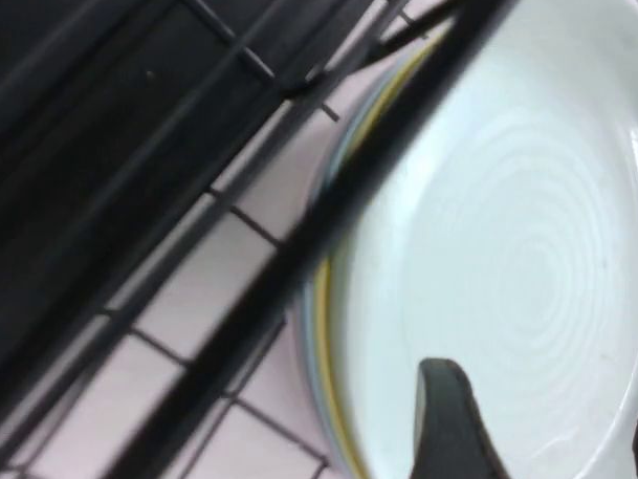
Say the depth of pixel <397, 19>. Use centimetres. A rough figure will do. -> 24 cm
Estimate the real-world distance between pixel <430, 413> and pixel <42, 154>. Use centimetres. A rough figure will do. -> 14 cm
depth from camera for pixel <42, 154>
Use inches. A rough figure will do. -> 7 in
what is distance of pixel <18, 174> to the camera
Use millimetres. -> 179 mm
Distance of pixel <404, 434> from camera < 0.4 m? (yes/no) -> yes
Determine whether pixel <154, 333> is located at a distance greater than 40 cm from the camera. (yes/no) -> no
